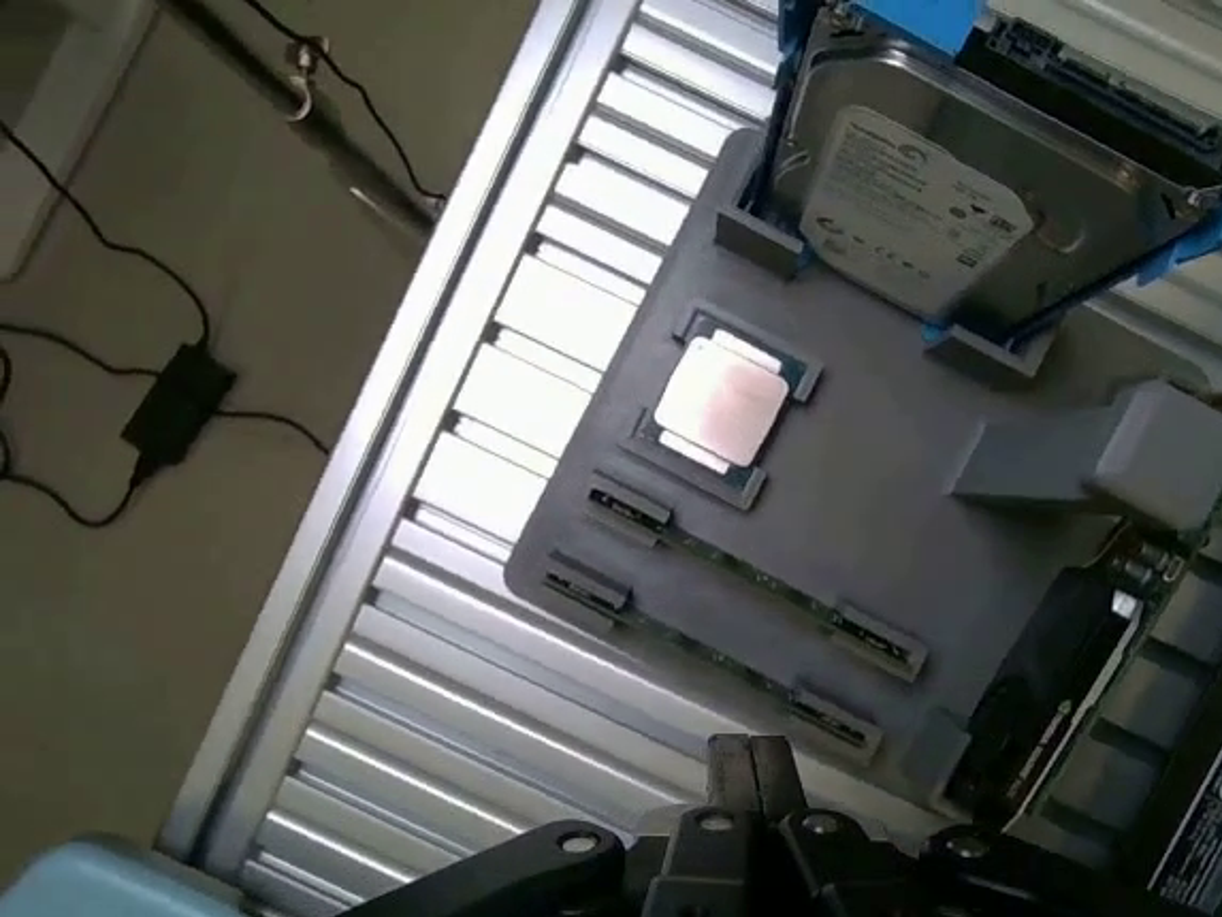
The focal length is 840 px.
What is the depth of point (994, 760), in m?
0.28
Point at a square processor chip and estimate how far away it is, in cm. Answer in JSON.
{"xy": [721, 401], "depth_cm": 31.8}
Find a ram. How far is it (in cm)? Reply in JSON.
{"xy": [747, 570], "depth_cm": 33.3}
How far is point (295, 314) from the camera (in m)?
1.18
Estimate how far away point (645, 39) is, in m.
0.34
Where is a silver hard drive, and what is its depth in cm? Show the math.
Pixel: (939, 192)
Edge pixels: (798, 77), (1140, 261)
Apparent span = √((1140 - 798)² + (261 - 77)²) = 388 px
Actual span ≈ 9.8 cm
Depth = focal length × actual span / apparent span = 840 × 9.8 / 388 = 21.2 cm
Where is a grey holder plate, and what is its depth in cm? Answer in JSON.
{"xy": [898, 534], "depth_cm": 33.2}
